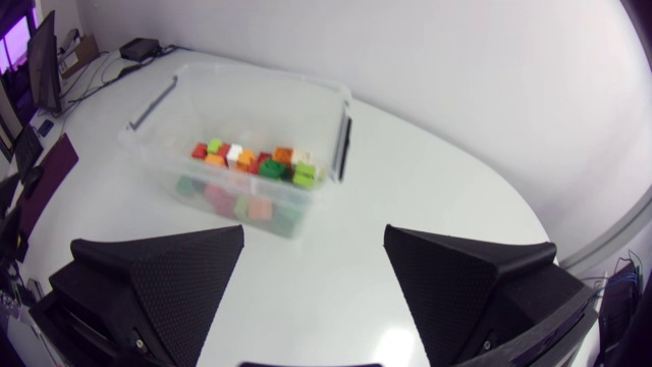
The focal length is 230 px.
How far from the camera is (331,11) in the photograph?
0.442 m

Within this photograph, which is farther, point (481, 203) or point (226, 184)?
point (481, 203)

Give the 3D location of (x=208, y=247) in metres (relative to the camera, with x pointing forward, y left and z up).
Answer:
(0.070, 0.037, -0.026)

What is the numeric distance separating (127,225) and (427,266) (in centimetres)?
46.1

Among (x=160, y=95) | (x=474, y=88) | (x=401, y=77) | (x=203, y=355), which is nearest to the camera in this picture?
(x=203, y=355)

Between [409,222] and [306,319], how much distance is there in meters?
0.241

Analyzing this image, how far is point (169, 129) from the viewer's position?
31.7 cm

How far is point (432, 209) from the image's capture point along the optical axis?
408 mm

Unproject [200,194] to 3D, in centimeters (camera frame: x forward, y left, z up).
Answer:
(28.5, 15.8, -3.0)

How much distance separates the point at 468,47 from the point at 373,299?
50.9 centimetres

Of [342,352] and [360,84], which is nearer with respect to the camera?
[342,352]

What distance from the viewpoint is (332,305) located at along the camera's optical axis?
0.294 m

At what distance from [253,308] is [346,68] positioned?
55.7cm

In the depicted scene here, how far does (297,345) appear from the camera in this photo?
0.832ft

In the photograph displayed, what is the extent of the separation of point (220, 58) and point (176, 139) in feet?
1.575

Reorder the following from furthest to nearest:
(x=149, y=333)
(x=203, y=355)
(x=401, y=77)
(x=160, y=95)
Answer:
1. (x=401, y=77)
2. (x=160, y=95)
3. (x=203, y=355)
4. (x=149, y=333)

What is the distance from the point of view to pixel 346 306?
0.295 meters

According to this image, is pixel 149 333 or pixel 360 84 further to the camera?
pixel 360 84

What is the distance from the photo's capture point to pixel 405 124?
549 mm

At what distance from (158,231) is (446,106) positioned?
2.188 feet

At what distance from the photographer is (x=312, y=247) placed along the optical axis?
346mm

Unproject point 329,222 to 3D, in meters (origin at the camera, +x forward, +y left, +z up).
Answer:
(0.374, -0.021, -0.084)

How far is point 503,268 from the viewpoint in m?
0.037
